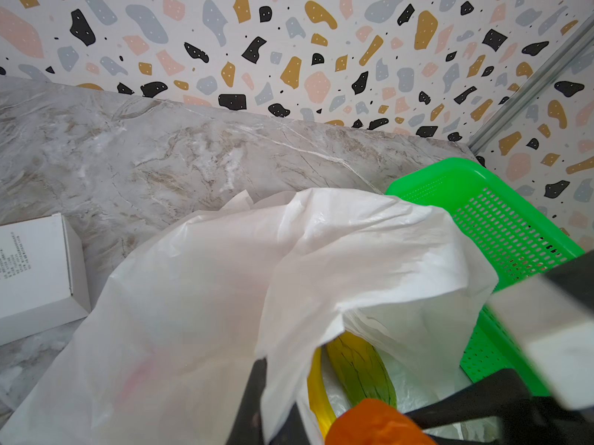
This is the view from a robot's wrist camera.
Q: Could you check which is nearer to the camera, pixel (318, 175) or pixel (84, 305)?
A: Pixel (84, 305).
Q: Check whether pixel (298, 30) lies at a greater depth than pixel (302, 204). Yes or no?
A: Yes.
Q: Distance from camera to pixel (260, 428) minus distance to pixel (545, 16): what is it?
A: -48.2 cm.
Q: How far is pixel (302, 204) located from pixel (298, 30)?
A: 40.5 cm.
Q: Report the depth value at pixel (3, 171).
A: 28.3 cm.
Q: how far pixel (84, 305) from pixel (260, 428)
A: 26.0 cm.
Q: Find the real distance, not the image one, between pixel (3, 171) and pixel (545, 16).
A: 92.4 cm.
